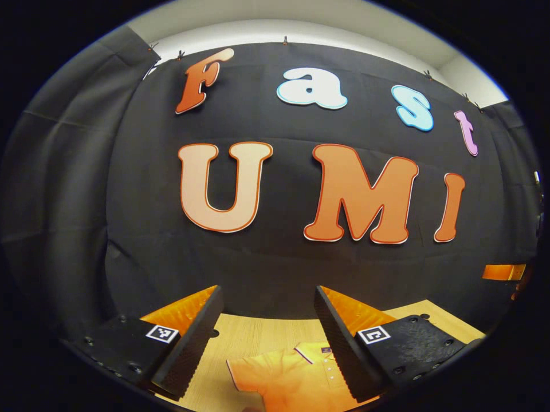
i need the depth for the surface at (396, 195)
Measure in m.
0.453 m from the camera.
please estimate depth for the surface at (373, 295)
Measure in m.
Estimated at 0.513 m.
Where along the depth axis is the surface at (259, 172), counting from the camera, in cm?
53.6 cm.
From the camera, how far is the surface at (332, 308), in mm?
I'd say 100 mm.
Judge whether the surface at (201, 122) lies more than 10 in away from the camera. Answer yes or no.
yes
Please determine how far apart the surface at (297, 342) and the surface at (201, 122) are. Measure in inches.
It's about 36.5 in.
